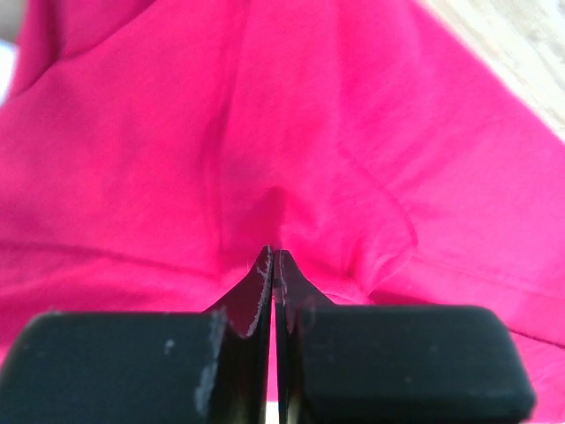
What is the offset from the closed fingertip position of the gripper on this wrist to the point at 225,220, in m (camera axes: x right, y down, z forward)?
(-0.024, -0.015, 0.015)

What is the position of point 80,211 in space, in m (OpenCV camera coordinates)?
(-0.079, -0.001, 0.134)

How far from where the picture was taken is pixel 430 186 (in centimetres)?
21.0

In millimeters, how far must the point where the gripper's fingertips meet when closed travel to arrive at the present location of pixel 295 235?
32

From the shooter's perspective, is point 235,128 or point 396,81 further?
point 396,81

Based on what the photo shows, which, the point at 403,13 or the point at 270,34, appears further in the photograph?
the point at 403,13

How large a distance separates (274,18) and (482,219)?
19.7 cm

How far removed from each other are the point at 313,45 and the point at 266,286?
106 millimetres

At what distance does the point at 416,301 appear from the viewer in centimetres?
24.7

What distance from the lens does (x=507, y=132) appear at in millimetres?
221

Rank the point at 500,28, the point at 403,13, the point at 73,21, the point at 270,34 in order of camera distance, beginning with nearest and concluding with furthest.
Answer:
the point at 73,21 → the point at 270,34 → the point at 403,13 → the point at 500,28

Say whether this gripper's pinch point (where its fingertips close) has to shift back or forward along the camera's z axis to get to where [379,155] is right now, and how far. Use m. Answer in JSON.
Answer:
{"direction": "forward", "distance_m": 0.036}

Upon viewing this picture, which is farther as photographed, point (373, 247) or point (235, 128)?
point (373, 247)

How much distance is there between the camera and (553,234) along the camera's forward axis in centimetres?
28.7

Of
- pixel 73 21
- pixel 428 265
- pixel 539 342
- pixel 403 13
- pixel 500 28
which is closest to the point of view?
pixel 73 21

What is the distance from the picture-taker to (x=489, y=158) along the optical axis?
0.731 feet

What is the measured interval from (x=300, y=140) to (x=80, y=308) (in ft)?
0.400

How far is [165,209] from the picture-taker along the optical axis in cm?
15.1

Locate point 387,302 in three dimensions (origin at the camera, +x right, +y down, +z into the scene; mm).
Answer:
(71, 60, 234)

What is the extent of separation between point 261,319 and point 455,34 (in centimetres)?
18.4

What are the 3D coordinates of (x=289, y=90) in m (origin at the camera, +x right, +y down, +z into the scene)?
(0.003, -0.053, 0.150)

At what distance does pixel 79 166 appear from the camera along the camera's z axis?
12.8 centimetres

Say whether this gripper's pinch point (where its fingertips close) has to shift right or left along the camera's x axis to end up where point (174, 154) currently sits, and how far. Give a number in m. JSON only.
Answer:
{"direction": "left", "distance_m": 0.042}

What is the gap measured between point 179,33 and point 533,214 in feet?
0.914

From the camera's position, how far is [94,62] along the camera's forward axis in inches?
4.64

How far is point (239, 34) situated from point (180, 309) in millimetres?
128

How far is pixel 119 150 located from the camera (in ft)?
0.436
